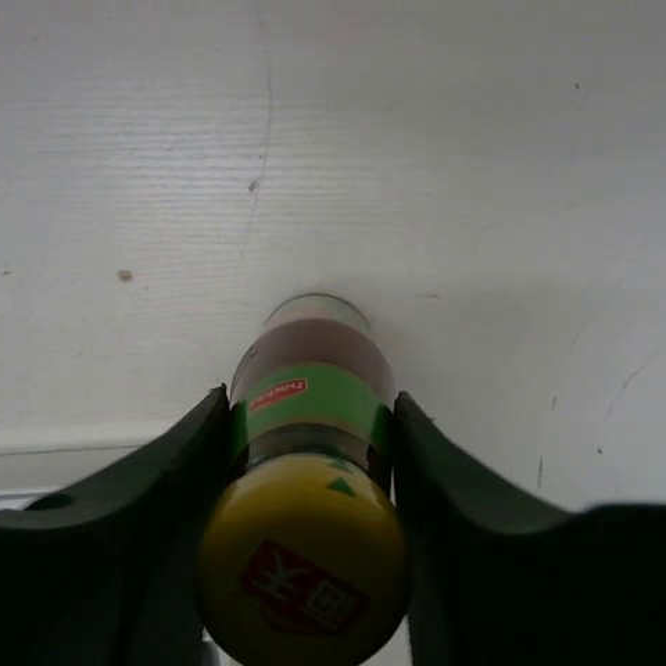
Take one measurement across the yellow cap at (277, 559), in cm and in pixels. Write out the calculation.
Physical size ≈ 3.2 cm
Endpoints: (199, 559), (405, 559)
Size in the image = 405 − 199 = 206 px
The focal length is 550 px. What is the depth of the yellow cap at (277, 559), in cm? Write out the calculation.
Depth = focal length × physical size / size in the image = 550 × 3.2 / 206 = 8.5 cm
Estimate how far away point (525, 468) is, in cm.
28.0
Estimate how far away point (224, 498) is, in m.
0.09
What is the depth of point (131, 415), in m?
0.27
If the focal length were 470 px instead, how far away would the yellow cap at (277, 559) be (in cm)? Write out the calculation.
Depth = focal length × physical size / size in the image = 470 × 3.2 / 206 = 7.3 cm
